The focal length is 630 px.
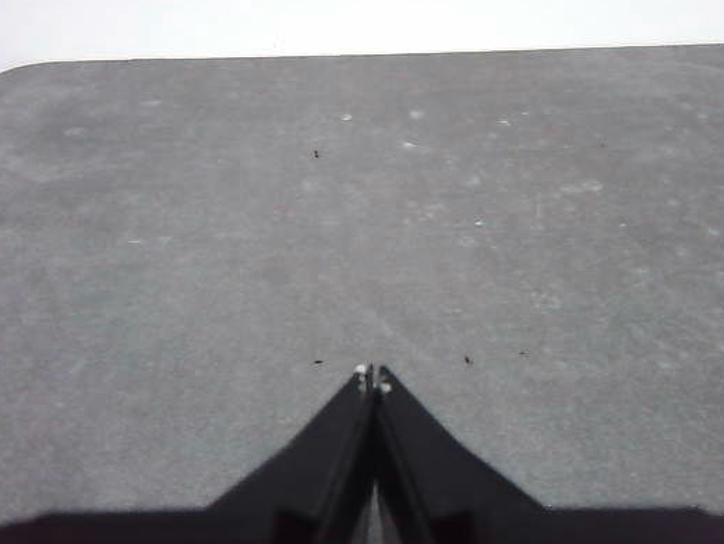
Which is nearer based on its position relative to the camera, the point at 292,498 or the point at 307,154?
the point at 292,498

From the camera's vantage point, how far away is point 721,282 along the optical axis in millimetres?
363

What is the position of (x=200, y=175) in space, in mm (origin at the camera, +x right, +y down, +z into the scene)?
(-124, -75, 487)

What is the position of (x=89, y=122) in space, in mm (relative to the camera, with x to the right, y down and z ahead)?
(-247, -136, 579)

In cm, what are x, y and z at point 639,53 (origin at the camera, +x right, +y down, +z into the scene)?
(32.2, -25.4, 72.9)

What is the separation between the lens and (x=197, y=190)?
0.467 m

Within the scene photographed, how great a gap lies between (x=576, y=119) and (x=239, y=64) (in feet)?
1.240

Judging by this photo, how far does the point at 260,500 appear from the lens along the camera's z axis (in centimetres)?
8.1

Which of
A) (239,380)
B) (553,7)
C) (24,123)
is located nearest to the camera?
(239,380)

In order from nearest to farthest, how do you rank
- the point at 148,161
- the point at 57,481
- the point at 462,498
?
the point at 462,498 → the point at 57,481 → the point at 148,161

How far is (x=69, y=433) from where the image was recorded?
281 millimetres

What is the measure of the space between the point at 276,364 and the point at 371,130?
0.303 metres

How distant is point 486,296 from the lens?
1.167 feet

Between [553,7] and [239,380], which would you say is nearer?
[239,380]

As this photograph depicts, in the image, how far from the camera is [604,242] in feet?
1.319

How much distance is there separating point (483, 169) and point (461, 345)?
0.693 feet

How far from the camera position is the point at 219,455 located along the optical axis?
10.60 inches

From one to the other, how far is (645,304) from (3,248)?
0.386 m

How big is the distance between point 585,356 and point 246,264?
20.0 cm

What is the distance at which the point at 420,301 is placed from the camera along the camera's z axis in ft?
1.157

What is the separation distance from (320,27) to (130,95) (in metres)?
0.225

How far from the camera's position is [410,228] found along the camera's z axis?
16.46 inches

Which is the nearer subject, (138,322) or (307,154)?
(138,322)
